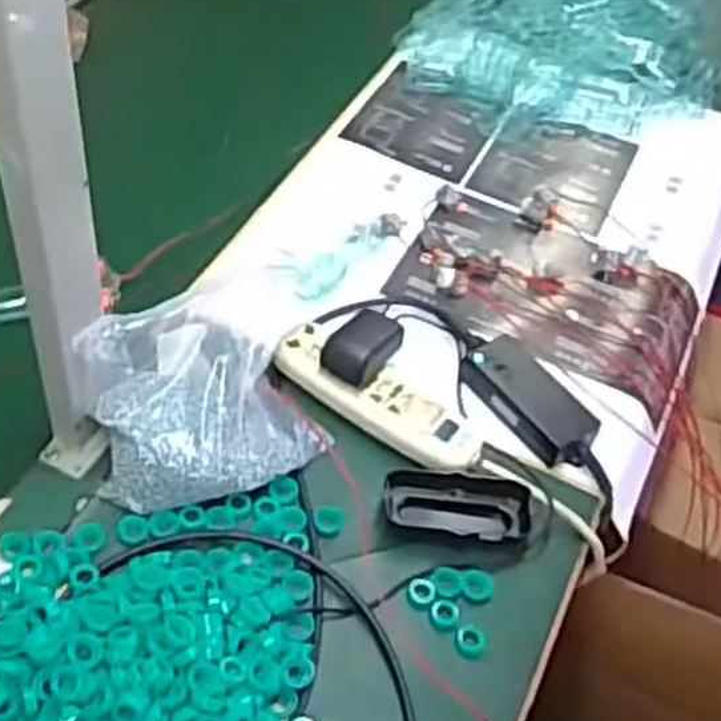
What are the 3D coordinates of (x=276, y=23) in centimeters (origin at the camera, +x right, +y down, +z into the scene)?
(-14.0, -55.7, 161.0)

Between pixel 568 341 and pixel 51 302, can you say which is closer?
pixel 51 302

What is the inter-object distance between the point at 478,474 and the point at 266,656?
8.74 inches

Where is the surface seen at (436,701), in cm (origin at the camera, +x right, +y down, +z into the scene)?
(5.0, 22.9, 67.9)

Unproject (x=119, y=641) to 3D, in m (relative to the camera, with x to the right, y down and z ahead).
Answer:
(-0.157, 0.182, 0.638)

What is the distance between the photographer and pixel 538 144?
112.0cm

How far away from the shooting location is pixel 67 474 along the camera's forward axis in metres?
0.75

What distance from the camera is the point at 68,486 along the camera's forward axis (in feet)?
2.45

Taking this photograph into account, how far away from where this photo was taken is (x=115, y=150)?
1469 millimetres

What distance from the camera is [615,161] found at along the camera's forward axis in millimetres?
1100

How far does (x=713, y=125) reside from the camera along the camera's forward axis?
1170 millimetres

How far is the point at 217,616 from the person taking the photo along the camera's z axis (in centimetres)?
67.4

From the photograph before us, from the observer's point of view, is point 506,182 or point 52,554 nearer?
point 52,554

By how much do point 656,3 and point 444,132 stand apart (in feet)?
1.17

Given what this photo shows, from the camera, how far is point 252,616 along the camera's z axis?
0.68 metres

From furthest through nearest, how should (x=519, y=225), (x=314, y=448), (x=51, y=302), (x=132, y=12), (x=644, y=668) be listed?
(x=132, y=12)
(x=644, y=668)
(x=519, y=225)
(x=314, y=448)
(x=51, y=302)

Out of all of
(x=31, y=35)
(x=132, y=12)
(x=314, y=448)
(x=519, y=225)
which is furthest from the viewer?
(x=132, y=12)

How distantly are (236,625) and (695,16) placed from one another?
3.288 feet

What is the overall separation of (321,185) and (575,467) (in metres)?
0.40

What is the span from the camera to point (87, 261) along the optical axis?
658 millimetres

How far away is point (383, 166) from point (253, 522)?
17.95 inches

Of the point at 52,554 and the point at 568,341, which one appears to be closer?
the point at 52,554

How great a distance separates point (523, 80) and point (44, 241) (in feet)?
2.38
